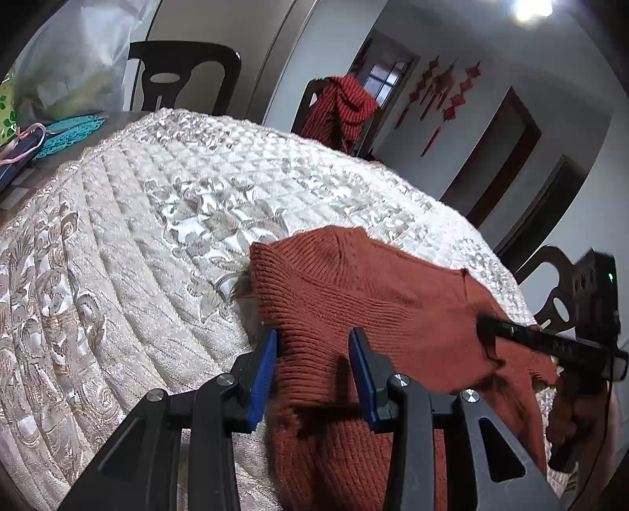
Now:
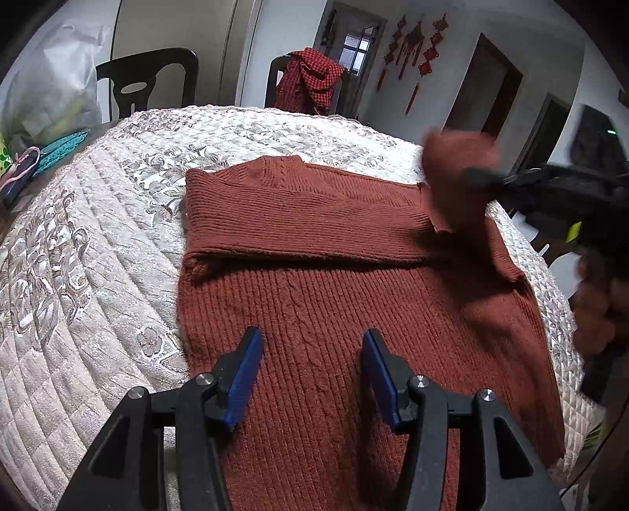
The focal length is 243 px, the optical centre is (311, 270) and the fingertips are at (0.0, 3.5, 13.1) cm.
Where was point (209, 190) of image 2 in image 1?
[289, 289]
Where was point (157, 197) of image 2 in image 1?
[200, 264]
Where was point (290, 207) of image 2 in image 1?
[375, 326]
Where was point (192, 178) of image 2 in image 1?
[264, 261]
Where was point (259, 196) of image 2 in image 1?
[343, 306]
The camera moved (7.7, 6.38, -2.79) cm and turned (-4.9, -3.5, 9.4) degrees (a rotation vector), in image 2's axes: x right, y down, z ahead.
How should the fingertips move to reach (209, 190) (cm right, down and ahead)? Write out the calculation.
Match in image 1: (289, 289)
Lens distortion: too large to triangulate
Depth by eye ~ 17.3 cm
Right of the camera ~ -8.1 cm
Down from the camera ~ -6.3 cm
From the fingertips = (right, down, depth) - fingertips = (-8.1, -6.3, 17.3) - (0.0, 3.5, 13.1) = (-8.1, -9.8, 4.2) cm
Between the fingers? no
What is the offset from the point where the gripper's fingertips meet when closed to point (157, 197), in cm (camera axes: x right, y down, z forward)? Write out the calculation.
Match in image 1: (200, 264)
Lens distortion: too large to triangulate
Depth by eye ~ 18.8 cm
Right of the camera ~ -14.5 cm
Down from the camera ~ -6.9 cm
From the fingertips = (right, down, depth) - fingertips = (-14.5, -6.9, 18.8) - (0.0, 3.5, 13.1) = (-14.5, -10.4, 5.7) cm
Between the fingers? no
